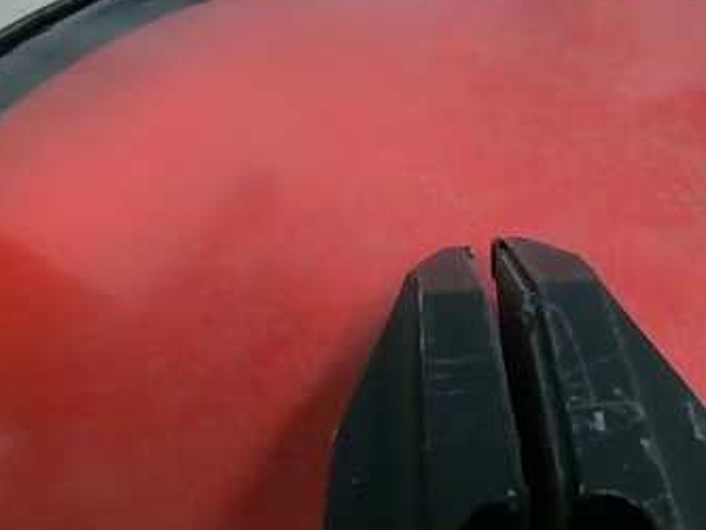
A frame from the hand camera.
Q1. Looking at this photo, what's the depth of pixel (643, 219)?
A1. That's 117 millimeters.

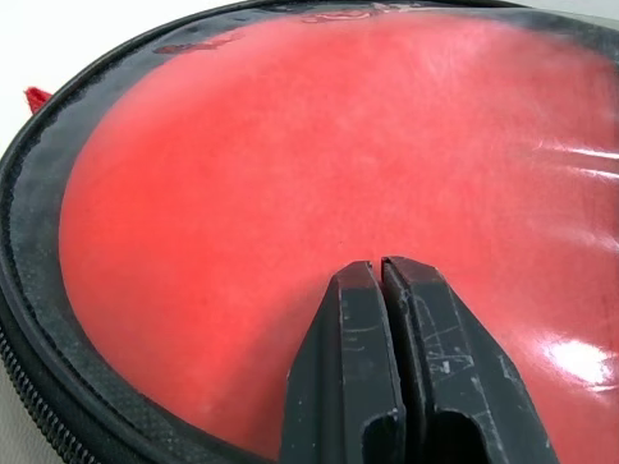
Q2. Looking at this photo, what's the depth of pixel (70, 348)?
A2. That's 96 millimeters.

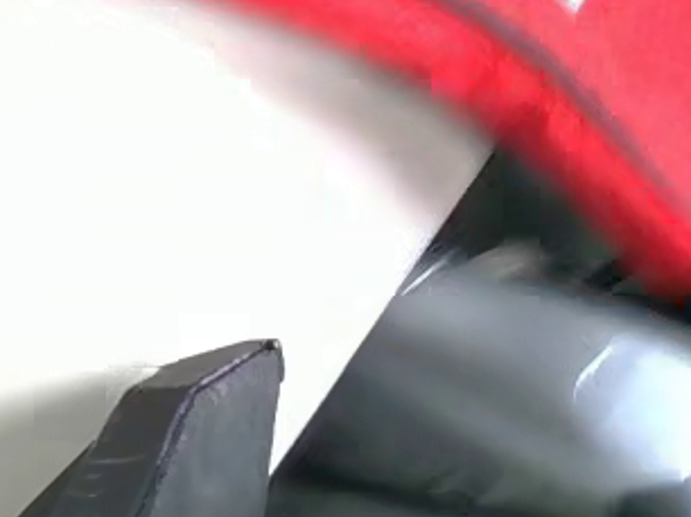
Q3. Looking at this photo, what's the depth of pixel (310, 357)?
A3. That's 123 millimeters.

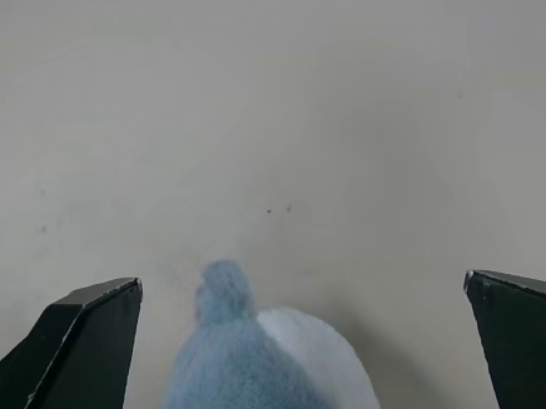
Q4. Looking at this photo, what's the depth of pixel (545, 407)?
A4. That's 79 millimeters.

